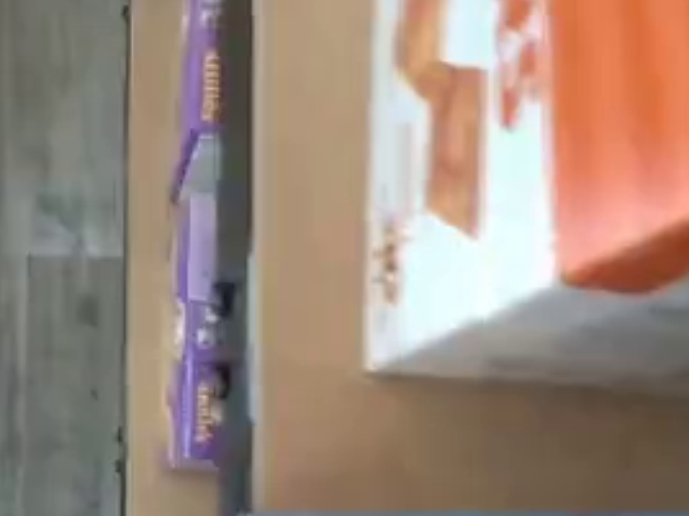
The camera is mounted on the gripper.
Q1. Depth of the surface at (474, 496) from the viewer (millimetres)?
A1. around 333 millimetres

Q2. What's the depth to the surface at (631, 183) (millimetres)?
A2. around 180 millimetres

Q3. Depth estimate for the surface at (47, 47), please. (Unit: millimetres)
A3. around 1065 millimetres

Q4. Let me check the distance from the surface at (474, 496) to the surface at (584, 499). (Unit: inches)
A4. around 1.0 inches

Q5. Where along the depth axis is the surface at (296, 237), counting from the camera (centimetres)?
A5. around 33.6 centimetres

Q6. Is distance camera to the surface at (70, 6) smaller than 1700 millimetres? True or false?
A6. true

